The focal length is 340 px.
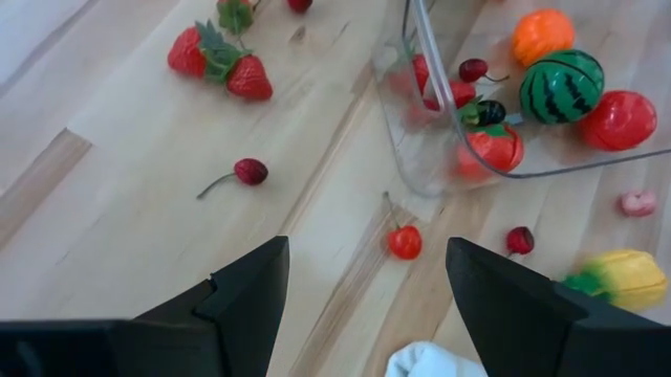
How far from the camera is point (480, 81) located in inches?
12.42

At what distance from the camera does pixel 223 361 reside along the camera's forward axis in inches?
2.40

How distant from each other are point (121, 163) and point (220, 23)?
13.1cm

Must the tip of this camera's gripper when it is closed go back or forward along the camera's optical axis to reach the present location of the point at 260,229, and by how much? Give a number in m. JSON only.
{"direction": "forward", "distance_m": 0.138}

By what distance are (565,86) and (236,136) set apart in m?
0.26

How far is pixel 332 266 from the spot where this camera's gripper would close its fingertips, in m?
0.15

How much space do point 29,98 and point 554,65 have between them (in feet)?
1.29

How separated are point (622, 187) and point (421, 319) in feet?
0.79

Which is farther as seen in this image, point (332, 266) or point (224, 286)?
point (332, 266)

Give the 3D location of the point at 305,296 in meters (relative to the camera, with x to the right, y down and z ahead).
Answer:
(-0.024, 0.076, 0.245)

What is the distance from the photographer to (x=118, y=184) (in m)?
0.23

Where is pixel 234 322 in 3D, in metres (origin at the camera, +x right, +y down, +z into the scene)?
(-0.020, 0.025, 0.065)

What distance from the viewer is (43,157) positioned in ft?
0.75

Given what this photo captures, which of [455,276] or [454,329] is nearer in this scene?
[455,276]

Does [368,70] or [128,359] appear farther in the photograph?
[368,70]

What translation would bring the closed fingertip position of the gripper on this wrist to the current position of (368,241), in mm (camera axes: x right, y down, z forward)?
(13, 19, 153)

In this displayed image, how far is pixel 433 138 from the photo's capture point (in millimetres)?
292

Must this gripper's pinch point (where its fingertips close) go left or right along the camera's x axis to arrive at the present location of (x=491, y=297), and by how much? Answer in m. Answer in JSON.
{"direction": "right", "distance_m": 0.026}

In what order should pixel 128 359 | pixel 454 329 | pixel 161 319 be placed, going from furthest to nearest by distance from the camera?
pixel 454 329 → pixel 161 319 → pixel 128 359

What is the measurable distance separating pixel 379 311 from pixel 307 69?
20.1 centimetres

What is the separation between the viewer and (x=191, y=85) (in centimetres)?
25.8

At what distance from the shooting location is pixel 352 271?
25.5 cm

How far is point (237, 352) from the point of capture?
67 millimetres

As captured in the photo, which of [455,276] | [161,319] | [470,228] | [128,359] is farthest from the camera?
[470,228]

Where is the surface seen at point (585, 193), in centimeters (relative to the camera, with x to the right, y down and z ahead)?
(23.1, 0.1, 31.3)

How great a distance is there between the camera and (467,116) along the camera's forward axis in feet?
0.88

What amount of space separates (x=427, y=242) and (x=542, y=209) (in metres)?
0.12
